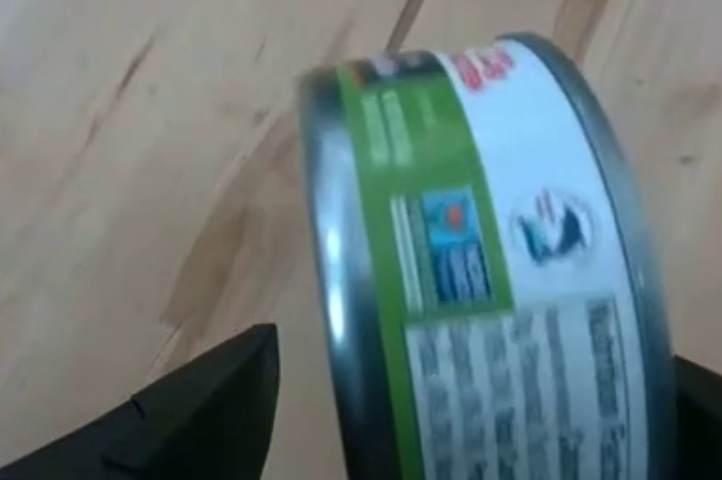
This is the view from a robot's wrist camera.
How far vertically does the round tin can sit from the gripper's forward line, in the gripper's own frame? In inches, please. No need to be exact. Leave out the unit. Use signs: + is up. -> 1
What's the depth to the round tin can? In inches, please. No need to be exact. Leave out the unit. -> 3
